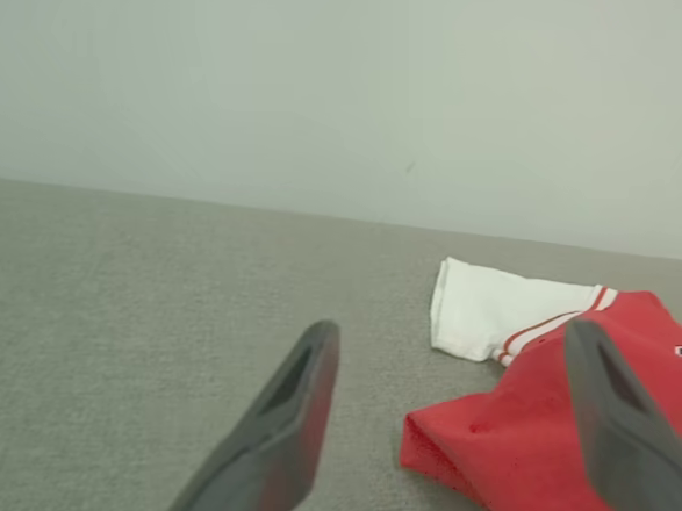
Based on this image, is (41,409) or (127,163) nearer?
(41,409)

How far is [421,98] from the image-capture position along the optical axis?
2.015ft

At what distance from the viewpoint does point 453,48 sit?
23.42 inches

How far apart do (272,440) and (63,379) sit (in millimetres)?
211

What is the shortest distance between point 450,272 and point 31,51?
16.92 inches

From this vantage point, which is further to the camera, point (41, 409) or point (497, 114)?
point (497, 114)

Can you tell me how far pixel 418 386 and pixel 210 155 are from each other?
0.410 m

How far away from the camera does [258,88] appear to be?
597mm

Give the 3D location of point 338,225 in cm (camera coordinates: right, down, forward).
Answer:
(0.0, -2.2, 45.5)

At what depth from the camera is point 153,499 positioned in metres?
0.215

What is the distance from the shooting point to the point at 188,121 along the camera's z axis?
1.980 ft

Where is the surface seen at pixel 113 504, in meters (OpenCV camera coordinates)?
(-0.083, 0.091, 0.212)

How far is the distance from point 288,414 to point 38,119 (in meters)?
0.589

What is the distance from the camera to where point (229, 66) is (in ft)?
1.918

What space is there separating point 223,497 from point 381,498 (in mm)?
171

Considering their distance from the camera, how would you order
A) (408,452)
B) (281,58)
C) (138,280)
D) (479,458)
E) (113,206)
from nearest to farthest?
(479,458), (408,452), (138,280), (113,206), (281,58)

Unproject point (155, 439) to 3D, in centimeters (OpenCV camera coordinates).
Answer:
(-7.5, 7.6, 23.9)

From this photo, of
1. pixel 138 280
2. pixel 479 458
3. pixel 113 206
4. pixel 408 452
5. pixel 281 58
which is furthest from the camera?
pixel 281 58

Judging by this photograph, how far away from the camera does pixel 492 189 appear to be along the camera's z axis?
2.204 ft

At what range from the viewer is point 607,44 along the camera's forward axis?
1.985 feet

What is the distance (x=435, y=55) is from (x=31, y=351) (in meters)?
0.470

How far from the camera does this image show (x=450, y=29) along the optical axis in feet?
1.923

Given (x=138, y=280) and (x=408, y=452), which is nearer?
(x=408, y=452)
